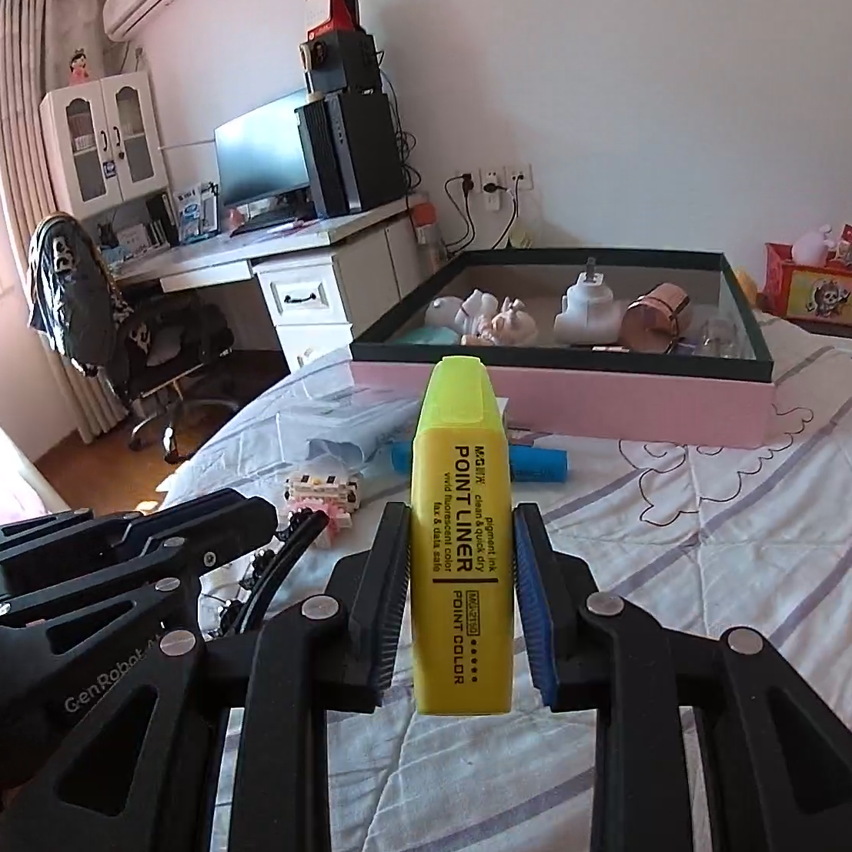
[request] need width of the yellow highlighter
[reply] 0.9 inches
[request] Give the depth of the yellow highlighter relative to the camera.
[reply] 4.6 inches
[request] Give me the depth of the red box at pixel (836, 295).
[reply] 37.1 inches
